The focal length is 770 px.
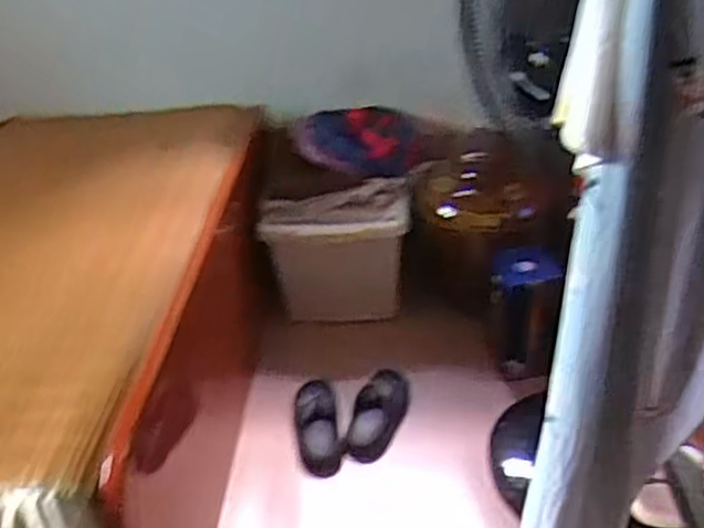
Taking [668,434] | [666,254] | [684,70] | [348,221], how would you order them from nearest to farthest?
[684,70] → [666,254] → [668,434] → [348,221]

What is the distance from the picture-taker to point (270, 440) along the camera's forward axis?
6.031 ft

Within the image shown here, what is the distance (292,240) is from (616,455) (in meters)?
1.239

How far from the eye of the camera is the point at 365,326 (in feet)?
7.634

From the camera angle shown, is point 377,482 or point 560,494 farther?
point 377,482

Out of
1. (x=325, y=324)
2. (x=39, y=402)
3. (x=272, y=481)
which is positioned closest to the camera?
(x=39, y=402)

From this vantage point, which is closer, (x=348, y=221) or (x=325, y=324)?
(x=348, y=221)

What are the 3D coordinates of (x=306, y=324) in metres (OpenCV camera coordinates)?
(-0.136, 0.179, 2.299)

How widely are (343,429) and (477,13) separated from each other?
1.039 metres

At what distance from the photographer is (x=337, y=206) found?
217.6 centimetres

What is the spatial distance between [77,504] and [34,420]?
231mm

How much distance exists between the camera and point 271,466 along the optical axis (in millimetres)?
1814

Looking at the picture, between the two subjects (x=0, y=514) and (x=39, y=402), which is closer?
(x=0, y=514)

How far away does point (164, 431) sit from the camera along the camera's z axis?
1850 millimetres

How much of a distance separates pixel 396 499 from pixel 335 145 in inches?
39.45

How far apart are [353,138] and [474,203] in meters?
0.444

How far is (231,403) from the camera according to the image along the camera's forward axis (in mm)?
1924

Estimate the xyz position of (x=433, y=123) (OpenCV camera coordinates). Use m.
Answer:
(0.246, -0.428, 2.363)

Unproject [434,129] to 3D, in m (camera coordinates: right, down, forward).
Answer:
(0.243, -0.397, 2.301)

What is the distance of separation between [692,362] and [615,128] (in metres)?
0.275

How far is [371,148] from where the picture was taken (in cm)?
224.1

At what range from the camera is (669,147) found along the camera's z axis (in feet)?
2.214

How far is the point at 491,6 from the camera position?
1.312m
